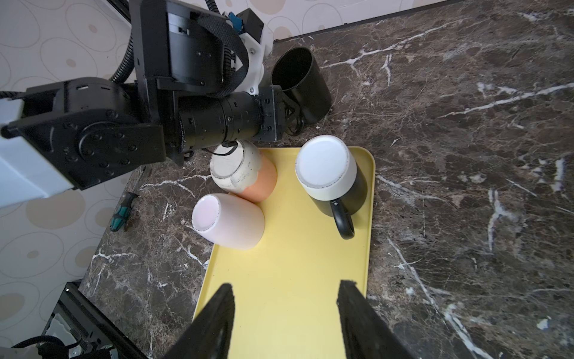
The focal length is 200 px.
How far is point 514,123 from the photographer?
0.860 ft

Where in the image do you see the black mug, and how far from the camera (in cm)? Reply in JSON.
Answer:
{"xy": [301, 84], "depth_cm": 31.0}

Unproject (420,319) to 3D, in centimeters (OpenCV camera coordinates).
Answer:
(15.7, 15.7, 23.6)

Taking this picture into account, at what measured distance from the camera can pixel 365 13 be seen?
452 mm

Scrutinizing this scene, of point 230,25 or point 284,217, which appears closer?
point 230,25

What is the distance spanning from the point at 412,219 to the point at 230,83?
0.277m

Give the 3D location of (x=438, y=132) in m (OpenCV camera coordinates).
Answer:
(0.224, -0.063, 0.297)

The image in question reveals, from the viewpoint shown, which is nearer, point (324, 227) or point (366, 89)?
point (324, 227)

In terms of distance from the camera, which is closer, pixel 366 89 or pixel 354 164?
pixel 354 164

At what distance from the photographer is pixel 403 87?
0.343m

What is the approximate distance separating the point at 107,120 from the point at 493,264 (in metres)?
0.396

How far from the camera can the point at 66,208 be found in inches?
21.25

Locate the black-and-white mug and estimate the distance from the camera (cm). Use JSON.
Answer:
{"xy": [329, 173], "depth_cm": 23.2}

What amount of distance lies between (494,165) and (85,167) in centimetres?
43.1

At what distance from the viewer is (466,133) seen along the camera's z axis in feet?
0.922

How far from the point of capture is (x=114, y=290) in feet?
1.538

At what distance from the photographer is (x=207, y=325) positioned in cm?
6.6

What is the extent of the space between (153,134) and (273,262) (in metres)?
0.249

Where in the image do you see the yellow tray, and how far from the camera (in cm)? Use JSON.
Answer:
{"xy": [279, 248], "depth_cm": 33.4}

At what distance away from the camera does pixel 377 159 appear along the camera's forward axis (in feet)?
1.049
